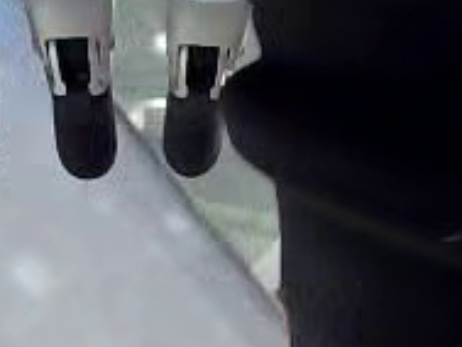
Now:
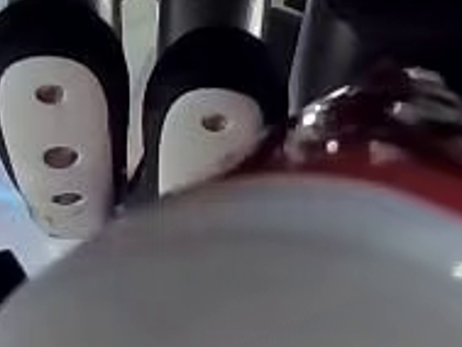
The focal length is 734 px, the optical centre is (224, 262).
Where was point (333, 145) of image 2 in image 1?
moved
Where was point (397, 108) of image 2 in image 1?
moved
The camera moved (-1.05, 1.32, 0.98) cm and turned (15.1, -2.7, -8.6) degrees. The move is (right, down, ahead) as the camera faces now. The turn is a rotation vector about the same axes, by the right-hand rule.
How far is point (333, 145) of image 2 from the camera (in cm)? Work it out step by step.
Match in image 1: it moved, so can't triangulate
Estimated depth ≈ 6.4 cm
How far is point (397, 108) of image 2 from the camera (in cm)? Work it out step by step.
Match in image 1: it moved, so can't triangulate
Estimated depth ≈ 7.1 cm
